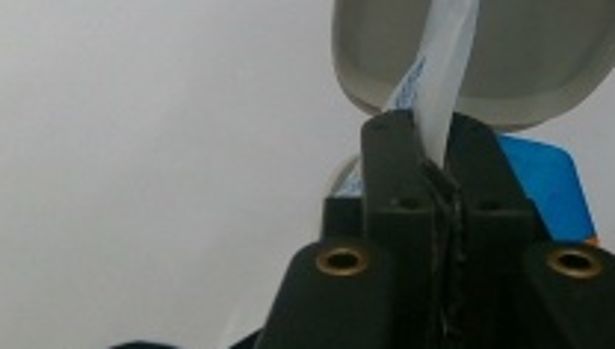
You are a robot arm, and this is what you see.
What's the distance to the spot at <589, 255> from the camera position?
Approximately 7.6 cm.

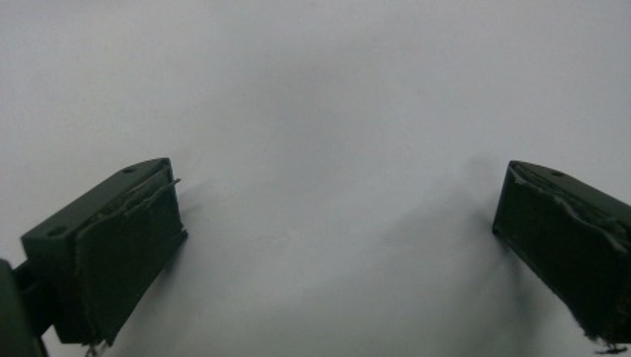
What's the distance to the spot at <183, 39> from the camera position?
Approximately 14.3 cm.

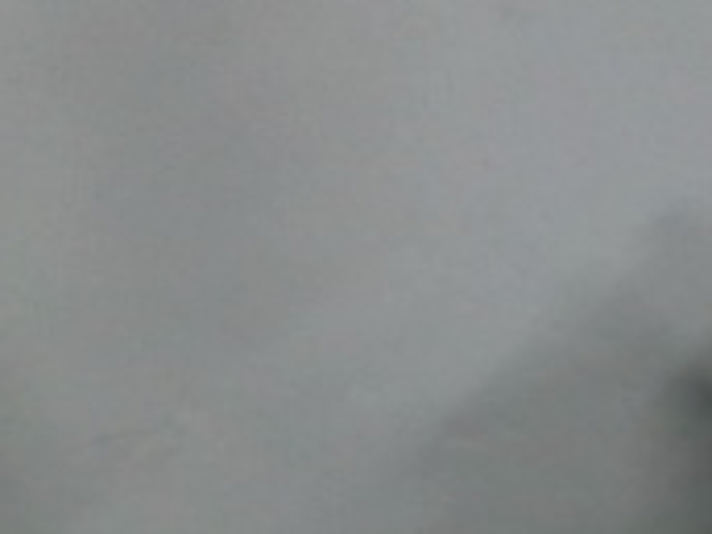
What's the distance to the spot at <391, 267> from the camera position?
Approximately 10.5 cm.

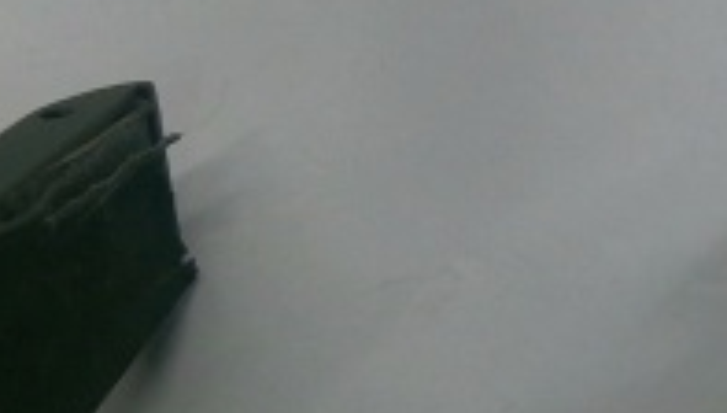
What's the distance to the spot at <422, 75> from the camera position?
Approximately 10.5 cm.

